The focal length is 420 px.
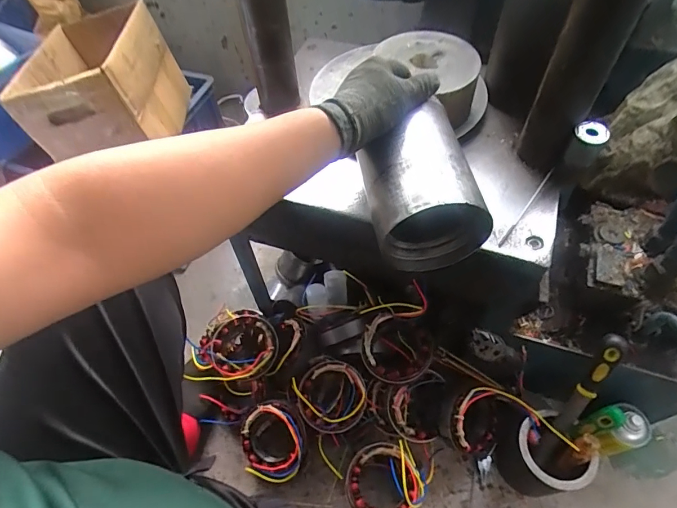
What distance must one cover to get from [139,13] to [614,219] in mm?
882

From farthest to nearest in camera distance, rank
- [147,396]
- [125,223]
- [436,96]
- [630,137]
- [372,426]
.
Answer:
[372,426]
[630,137]
[436,96]
[147,396]
[125,223]

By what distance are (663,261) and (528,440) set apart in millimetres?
339

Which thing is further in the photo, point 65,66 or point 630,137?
point 65,66

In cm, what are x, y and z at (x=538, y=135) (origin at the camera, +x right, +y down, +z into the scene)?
(25.8, -15.3, 54.6)

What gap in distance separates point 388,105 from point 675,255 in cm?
40.6

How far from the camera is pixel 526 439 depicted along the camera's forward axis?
658 mm

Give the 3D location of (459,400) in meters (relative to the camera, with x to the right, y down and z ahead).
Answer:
(0.196, 0.236, 0.683)

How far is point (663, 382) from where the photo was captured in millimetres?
601

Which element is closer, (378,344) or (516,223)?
(516,223)

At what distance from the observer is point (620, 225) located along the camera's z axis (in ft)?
2.025

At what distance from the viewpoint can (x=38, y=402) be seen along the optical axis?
15.34 inches

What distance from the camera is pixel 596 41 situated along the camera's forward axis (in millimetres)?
444

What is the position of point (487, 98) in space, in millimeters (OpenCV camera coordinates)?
(225, -235, 639)

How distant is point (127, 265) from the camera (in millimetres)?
323

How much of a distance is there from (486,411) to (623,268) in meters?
0.331

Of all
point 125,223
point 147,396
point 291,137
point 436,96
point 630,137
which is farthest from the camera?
point 630,137

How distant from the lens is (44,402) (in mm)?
393

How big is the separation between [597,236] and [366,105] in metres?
0.404

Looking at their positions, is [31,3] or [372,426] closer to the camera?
[372,426]

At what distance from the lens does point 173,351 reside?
52.6 cm

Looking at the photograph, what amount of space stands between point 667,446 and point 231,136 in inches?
36.01

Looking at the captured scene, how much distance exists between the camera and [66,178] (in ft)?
0.960
